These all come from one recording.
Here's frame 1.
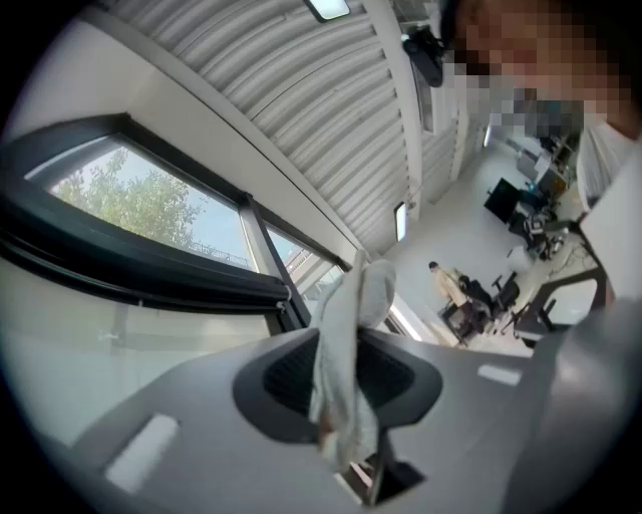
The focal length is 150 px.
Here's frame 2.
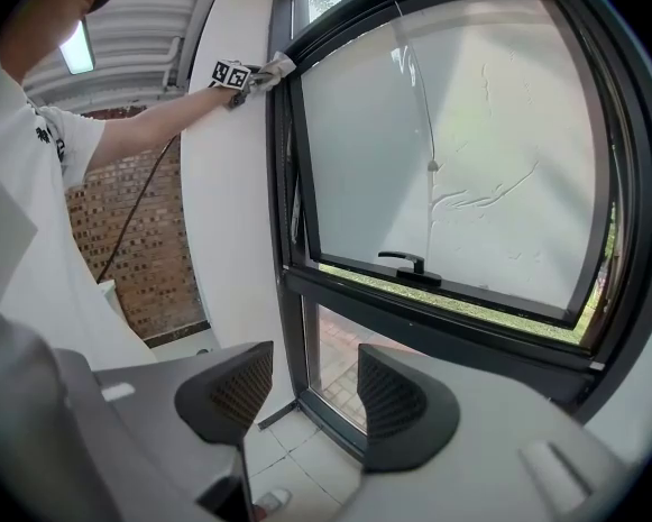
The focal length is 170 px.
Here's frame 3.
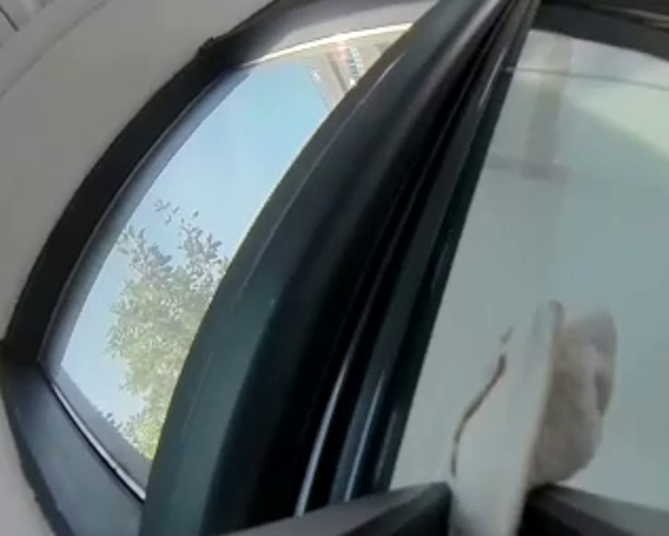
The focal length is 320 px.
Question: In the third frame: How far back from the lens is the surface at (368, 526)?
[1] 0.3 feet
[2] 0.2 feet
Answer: 2

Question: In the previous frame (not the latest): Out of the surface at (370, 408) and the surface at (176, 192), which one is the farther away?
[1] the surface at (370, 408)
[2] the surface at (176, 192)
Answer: 2

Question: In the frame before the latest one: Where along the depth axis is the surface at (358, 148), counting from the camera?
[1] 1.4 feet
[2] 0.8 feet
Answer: 1

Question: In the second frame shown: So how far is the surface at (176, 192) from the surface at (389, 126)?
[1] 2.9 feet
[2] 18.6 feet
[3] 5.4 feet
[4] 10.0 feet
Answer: 3

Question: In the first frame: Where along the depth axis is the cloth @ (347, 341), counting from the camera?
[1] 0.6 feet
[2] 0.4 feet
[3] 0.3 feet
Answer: 3

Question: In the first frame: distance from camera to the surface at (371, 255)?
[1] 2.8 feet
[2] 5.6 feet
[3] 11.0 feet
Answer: 3

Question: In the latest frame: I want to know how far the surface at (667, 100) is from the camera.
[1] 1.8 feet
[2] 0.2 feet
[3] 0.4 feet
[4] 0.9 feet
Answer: 4

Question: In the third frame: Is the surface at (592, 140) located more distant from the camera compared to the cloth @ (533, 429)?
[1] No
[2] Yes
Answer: 2

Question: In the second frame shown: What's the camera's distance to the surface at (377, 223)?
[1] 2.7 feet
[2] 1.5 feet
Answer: 2

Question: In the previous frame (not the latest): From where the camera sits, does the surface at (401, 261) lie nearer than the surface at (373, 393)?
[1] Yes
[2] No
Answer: 2

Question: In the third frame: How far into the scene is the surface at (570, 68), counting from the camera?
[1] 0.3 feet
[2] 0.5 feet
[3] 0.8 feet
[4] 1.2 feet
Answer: 4

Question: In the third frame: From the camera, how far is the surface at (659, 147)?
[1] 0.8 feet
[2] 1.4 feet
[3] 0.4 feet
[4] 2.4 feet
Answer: 1

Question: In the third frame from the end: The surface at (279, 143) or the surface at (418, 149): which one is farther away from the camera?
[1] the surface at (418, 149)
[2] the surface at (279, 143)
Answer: 1

